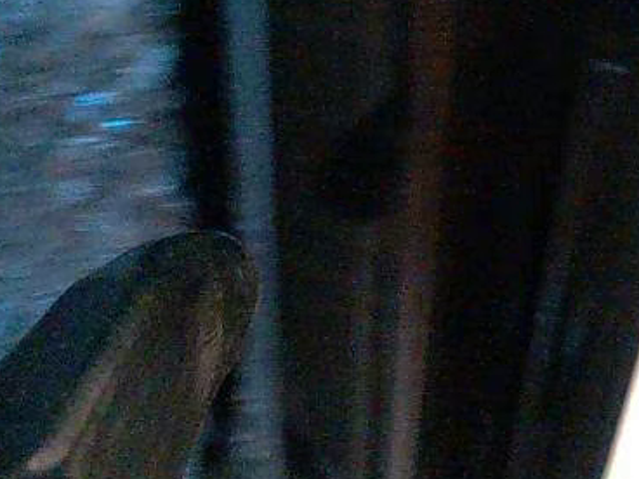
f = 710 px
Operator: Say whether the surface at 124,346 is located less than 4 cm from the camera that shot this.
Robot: no
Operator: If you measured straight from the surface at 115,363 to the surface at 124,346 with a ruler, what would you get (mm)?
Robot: 2
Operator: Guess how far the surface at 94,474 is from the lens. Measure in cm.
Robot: 6.5
